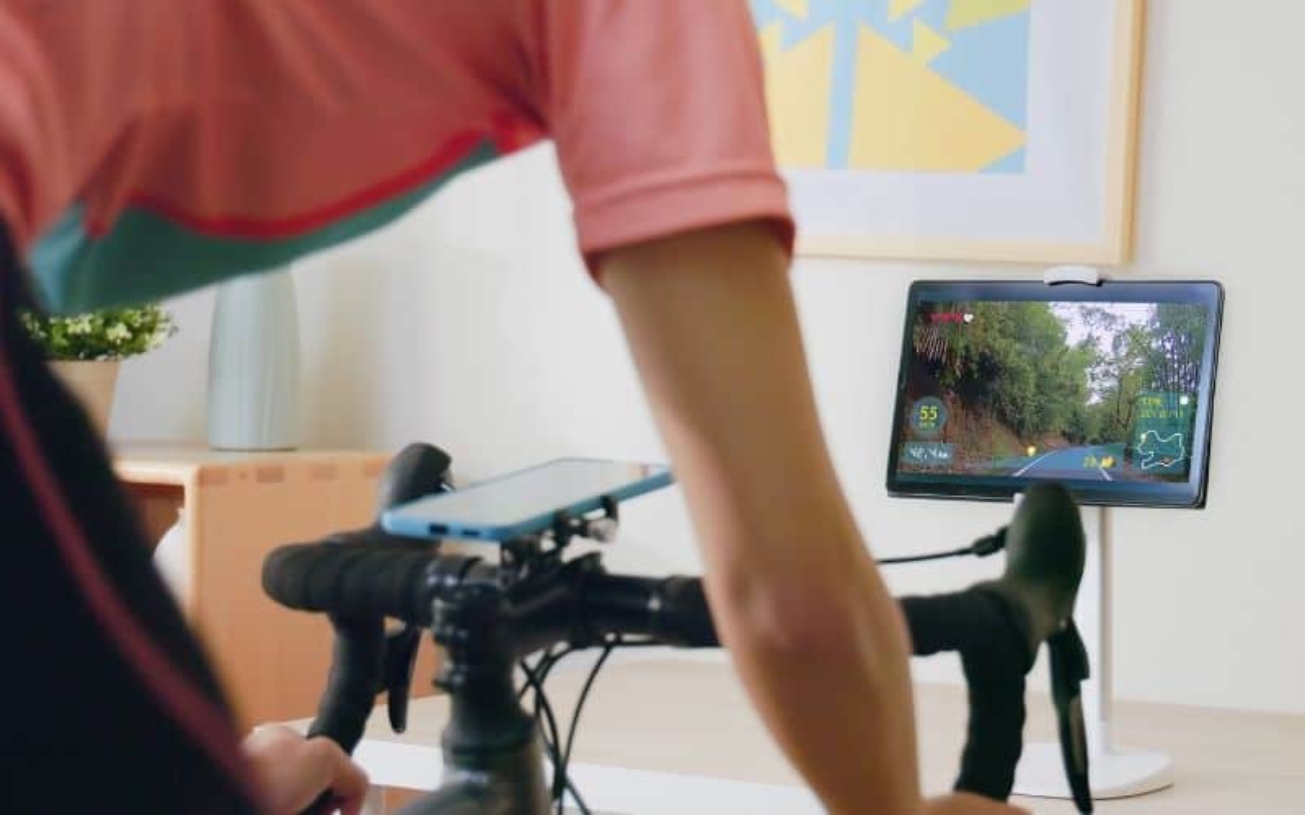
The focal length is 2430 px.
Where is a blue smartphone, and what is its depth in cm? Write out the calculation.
Location: (524, 501)
Opposite edges: (387, 530), (667, 468)
Apparent span = √((667 − 387)² + (530 − 468)²) = 287 px
Real span ≈ 14.7 cm
Distance = focal length × real span ÷ apparent span = 2430 × 14.7 ÷ 287 = 124.5 cm
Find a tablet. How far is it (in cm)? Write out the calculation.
Location: (1057, 392)
Opposite edges: (898, 398), (1214, 382)
Apparent span = √((1214 − 898)² + (398 − 382)²) = 316 px
Real span ≈ 26.5 cm
Distance = focal length × real span ÷ apparent span = 2430 × 26.5 ÷ 316 = 203.8 cm
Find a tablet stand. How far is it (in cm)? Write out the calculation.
Location: (1098, 691)
Opposite edges: (1083, 266), (1098, 794)
Apparent span = √((1098 − 1083)² + (794 − 266)²) = 528 px
Real span ≈ 42.6 cm
Distance = focal length × real span ÷ apparent span = 2430 × 42.6 ÷ 528 = 196.1 cm
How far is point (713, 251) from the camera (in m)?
0.994
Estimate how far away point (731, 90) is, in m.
1.001
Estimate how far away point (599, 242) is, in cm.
100.0
